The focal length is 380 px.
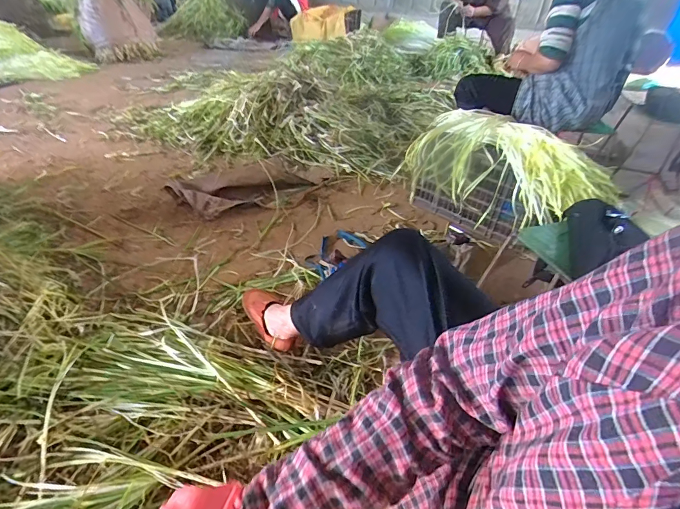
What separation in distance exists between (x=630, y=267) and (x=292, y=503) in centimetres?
30.4

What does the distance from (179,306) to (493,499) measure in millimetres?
889

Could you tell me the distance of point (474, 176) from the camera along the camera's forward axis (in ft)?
4.04

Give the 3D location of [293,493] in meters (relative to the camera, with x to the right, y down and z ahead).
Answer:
(-0.039, 0.201, 0.321)

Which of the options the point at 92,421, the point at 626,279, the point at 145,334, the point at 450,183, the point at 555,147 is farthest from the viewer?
the point at 450,183

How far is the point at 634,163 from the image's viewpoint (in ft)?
5.46

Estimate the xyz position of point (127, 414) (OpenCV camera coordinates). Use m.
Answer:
(-0.405, 0.305, 0.731)

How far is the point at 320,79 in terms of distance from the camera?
5.795 feet

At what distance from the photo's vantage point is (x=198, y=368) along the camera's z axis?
79.9cm

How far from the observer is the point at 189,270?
3.578 ft

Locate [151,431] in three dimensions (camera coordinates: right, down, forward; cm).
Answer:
(-35.4, 33.3, 72.2)

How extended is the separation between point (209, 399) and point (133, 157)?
125.1cm

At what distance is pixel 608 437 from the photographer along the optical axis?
194 millimetres

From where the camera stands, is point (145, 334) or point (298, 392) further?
point (145, 334)

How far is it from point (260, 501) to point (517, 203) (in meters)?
1.12

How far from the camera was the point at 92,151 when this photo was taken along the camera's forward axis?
5.312ft

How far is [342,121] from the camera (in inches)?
69.20

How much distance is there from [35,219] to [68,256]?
0.25 m

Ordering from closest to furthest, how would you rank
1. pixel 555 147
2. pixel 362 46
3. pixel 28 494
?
pixel 28 494 → pixel 555 147 → pixel 362 46

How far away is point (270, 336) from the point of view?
0.87 metres

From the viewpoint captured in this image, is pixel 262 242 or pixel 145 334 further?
pixel 262 242

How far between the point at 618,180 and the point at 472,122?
85.4 cm
